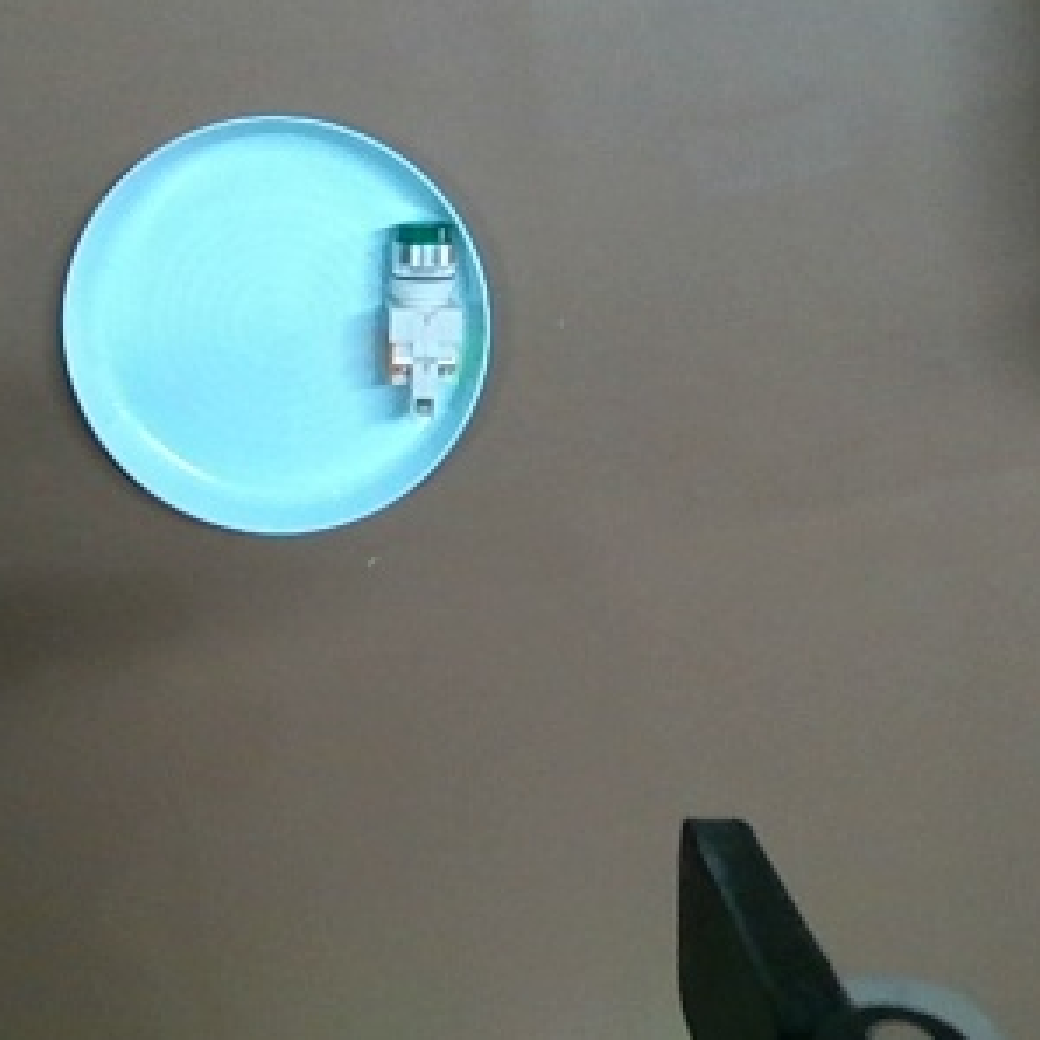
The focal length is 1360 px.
Depth reading at the light blue plate seen at (225,285)?
59.8 cm.
Planning a pinch grasp: is the light blue plate seen at (225,285) narrower than the 38 cm finger gap?
Yes.
